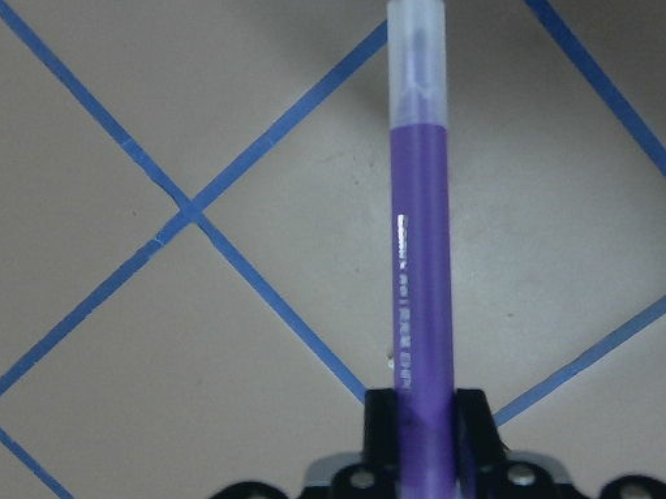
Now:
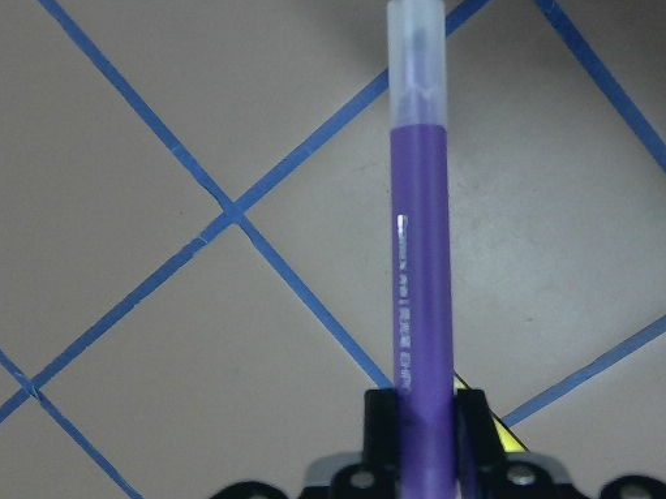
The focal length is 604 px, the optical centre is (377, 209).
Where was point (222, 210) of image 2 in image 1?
[178, 209]
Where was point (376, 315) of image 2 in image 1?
[347, 317]
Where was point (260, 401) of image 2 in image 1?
[226, 415]
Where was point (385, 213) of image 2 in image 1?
[354, 206]
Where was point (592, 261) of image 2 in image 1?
[574, 250]
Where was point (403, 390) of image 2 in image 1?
on the gripper
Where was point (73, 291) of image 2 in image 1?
[18, 302]
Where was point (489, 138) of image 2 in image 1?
[462, 123]
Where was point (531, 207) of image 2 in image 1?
[508, 196]
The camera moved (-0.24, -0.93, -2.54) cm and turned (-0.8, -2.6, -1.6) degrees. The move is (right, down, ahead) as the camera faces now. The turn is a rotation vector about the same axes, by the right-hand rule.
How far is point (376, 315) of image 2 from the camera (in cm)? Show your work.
Same point in image 1: (347, 317)
Lens distortion: small
With the camera's turn undone = (347, 317) rotated by (0.8, 2.6, 1.6) degrees = (372, 308)
Shift in y = 308 - 315 = -7 px, too small to triangulate
Estimated depth ~ 42.4 cm
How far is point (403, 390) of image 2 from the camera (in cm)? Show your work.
Same point in image 1: it moves with the camera, so can't triangulate
Estimated depth ~ 14.9 cm
